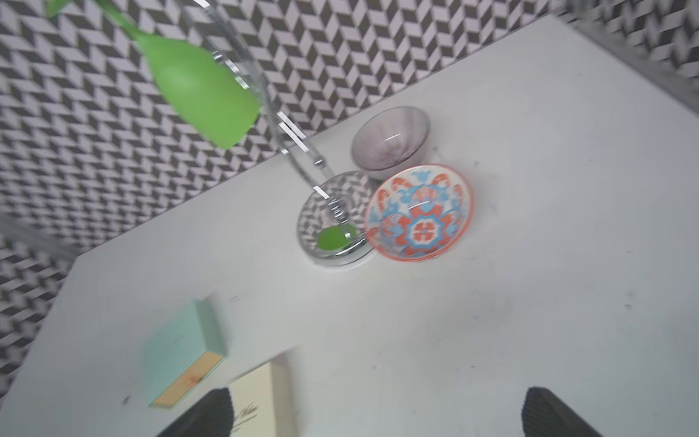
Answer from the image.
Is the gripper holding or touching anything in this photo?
No, the gripper's dark fingers at the bottom edge do not appear to be holding or touching anything.
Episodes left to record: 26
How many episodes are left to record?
26 episodes
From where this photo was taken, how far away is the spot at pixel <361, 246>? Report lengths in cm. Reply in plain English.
Roughly 38.0 cm.
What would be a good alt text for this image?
A white table with a patterned bowl, a translucent bowl, a metal stand with a green utensil, and two small boxes, seen from a gripper's camera.
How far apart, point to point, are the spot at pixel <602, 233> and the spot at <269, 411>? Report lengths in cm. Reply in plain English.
I'd say 36.7 cm.
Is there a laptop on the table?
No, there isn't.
